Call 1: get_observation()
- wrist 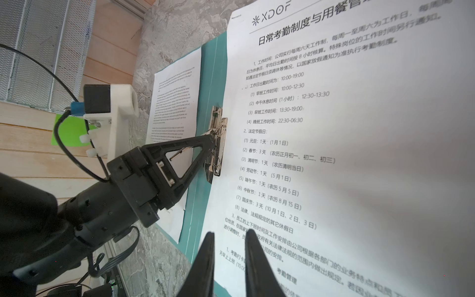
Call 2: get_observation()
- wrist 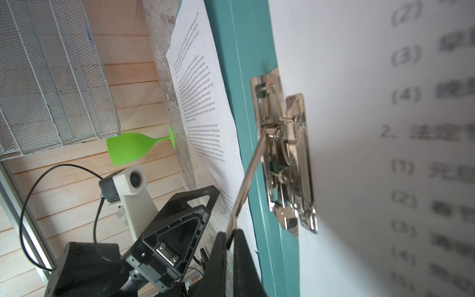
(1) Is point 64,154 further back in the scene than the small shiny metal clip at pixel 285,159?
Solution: Yes.
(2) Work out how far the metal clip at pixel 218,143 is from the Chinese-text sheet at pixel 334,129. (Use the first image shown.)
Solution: 12.7 cm.
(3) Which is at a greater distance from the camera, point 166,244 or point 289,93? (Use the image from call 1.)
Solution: Point 166,244.
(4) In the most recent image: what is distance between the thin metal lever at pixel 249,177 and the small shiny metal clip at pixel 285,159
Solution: 2.2 cm.
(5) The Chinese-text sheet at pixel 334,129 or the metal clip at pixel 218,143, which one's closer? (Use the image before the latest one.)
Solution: The Chinese-text sheet.
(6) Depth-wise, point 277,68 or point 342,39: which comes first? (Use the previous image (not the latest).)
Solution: Point 342,39.
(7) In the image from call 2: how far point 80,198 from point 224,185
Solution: 57.4 cm.
